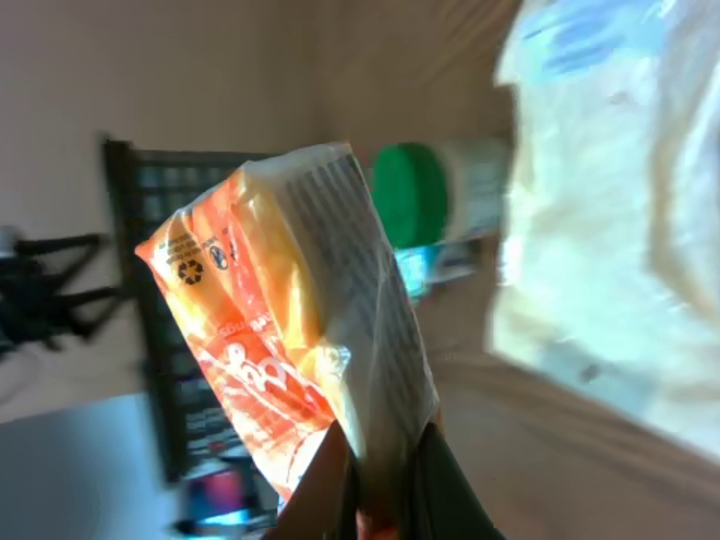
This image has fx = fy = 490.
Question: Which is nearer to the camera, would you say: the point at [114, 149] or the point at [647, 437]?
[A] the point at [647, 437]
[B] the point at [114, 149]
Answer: A

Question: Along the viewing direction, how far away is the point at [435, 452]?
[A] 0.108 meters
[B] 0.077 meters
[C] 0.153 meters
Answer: B

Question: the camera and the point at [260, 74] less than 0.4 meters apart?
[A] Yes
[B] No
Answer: B

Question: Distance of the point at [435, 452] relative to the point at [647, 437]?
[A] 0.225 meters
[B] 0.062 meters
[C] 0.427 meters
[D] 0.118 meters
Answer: A

